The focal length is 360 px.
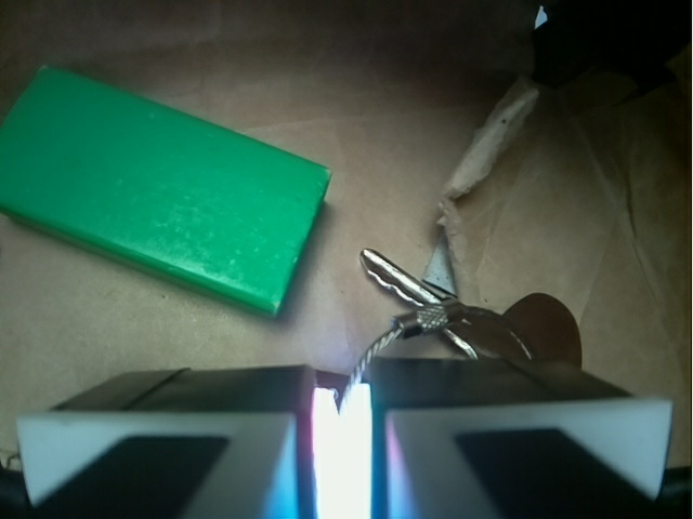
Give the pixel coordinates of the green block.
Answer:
(158,184)

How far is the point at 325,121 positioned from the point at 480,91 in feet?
0.15

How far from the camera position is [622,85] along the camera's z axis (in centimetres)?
8.0

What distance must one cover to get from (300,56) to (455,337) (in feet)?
0.25

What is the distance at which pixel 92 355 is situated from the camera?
0.06 meters

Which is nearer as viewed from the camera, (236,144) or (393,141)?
(236,144)

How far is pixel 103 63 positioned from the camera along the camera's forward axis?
74 mm

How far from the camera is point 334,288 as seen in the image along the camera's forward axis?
7.6cm

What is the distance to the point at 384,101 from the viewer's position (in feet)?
0.29

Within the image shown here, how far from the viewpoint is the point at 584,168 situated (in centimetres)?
8.9

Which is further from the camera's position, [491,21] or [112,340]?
[491,21]

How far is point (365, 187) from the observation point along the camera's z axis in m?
0.08

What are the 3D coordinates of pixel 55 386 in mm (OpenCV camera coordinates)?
(-50, 22, 61)

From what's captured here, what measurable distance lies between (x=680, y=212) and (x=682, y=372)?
40 mm

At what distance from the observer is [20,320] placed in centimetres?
6.3

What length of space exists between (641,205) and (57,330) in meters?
0.14

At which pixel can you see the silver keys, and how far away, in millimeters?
[456, 318], 77 millimeters

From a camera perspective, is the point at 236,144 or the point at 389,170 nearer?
the point at 236,144

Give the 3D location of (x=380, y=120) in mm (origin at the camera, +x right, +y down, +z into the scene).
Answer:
(13, -36, 89)
